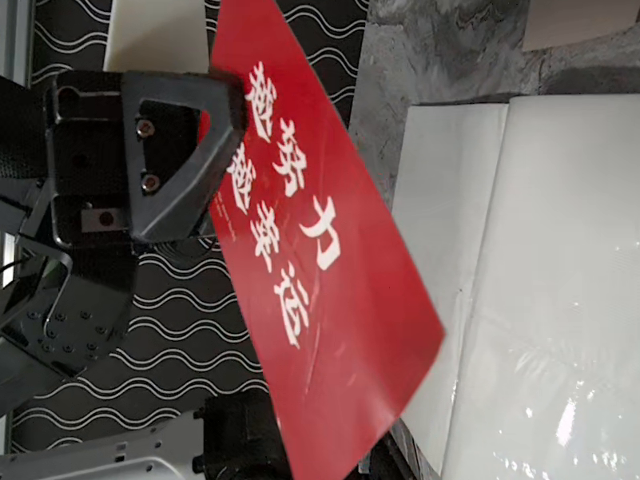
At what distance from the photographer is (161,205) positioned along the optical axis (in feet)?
0.698

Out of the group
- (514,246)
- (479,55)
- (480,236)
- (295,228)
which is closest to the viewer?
(295,228)

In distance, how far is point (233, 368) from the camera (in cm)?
78.2

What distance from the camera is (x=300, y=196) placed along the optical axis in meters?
0.153

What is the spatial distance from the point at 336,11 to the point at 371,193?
633 mm

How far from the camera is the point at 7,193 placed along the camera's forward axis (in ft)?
0.961

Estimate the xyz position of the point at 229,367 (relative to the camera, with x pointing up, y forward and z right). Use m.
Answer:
(-0.169, 0.779, -0.127)

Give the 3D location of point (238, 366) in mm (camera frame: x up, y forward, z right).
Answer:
(-169, 782, -115)

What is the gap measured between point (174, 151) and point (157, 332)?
1.842 ft

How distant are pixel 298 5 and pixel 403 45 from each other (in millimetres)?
223

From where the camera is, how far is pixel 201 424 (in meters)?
0.471

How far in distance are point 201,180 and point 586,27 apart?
0.713 ft

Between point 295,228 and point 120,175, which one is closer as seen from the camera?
point 295,228

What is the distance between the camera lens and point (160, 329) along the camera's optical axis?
0.742 m

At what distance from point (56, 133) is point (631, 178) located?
23.9cm

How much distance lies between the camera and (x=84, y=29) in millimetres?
637

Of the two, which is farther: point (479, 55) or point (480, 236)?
point (479, 55)

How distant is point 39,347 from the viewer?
33.7 centimetres

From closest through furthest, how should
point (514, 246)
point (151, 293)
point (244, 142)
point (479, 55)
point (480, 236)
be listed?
1. point (244, 142)
2. point (514, 246)
3. point (480, 236)
4. point (479, 55)
5. point (151, 293)

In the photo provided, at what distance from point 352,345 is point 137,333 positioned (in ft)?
2.152

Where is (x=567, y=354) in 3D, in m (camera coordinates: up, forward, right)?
(-0.050, 0.245, 0.116)

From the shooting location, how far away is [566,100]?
24.7 centimetres

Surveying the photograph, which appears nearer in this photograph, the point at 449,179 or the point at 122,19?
the point at 122,19
